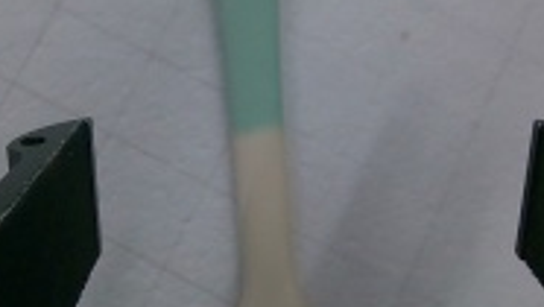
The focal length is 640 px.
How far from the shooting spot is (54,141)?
3.58 inches

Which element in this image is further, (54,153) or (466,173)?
(466,173)

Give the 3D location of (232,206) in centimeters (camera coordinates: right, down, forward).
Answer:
(-0.9, 1.1, 13.7)

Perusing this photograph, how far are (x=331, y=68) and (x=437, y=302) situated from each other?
5.5cm

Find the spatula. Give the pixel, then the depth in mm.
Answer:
(258, 261), 135 mm

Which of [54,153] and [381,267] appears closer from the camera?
[54,153]

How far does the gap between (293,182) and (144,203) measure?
0.105 ft

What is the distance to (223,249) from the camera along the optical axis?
0.444 ft

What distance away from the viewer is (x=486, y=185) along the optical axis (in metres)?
0.141

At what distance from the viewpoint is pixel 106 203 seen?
13.4 centimetres

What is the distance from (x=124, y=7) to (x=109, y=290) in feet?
0.201

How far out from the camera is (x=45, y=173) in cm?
8.3

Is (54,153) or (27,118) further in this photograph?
(27,118)

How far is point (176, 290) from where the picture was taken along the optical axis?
0.134 m

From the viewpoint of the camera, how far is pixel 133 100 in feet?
0.448

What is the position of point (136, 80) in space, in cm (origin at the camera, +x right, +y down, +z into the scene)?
(-3.0, -1.6, 13.7)

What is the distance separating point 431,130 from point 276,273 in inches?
1.82

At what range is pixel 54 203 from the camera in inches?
3.35
